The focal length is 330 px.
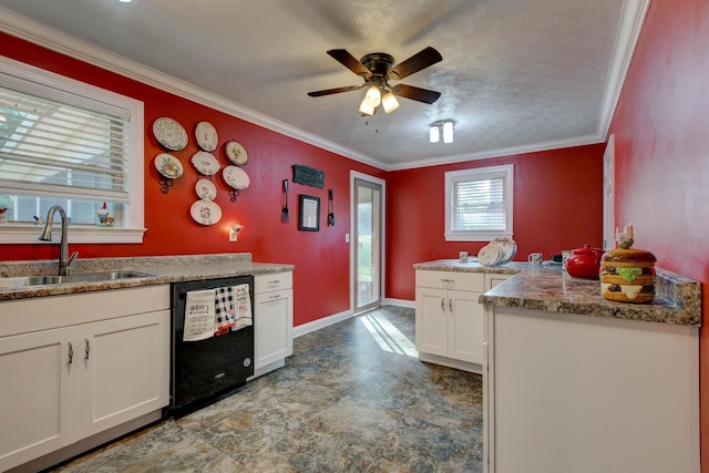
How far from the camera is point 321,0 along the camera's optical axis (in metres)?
1.71

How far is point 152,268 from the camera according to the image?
8.04 ft

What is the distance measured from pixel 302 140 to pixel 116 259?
2282 millimetres

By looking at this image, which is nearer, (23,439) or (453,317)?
(23,439)

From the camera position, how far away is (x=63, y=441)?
5.28ft

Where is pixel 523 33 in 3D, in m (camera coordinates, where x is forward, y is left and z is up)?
(1.97, -1.00, 1.20)

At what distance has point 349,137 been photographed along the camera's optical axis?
4.02 metres

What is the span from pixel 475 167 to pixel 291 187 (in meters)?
2.63

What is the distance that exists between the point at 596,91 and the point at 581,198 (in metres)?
1.67

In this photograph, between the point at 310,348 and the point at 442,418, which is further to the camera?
the point at 310,348

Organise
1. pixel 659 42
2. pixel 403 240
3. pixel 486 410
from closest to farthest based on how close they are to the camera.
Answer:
pixel 486 410 → pixel 659 42 → pixel 403 240

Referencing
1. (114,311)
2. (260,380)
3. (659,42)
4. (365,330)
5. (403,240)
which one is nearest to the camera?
(659,42)

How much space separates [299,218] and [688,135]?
3237mm

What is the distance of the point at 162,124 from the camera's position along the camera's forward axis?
253cm

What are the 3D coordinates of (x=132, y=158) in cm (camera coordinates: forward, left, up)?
(238, 159, 55)

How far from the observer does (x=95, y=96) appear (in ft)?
7.22

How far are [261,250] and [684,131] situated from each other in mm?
3105

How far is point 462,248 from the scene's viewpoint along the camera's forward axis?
4812 mm

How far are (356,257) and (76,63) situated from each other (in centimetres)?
351

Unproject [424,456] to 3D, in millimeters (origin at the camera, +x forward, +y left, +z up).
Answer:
(1717, -363, -1138)

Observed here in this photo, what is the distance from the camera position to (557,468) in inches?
42.4

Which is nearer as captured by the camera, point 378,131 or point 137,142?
point 137,142

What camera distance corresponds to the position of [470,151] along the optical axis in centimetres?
456
